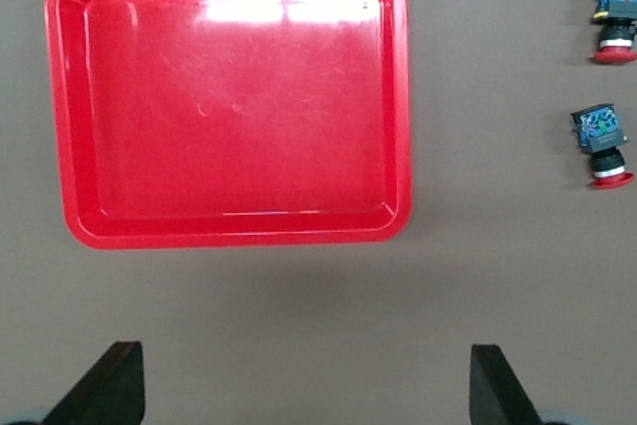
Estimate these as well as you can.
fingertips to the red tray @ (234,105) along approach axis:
0.385 m
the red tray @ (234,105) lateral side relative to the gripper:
Left
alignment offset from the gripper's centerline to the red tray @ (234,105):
0.097 m left; 0.069 m up
